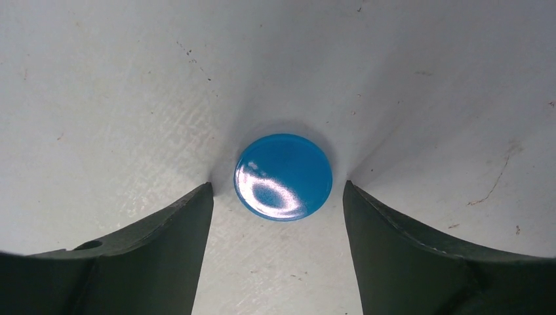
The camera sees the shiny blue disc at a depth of 0.144 m.
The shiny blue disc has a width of 0.050 m.
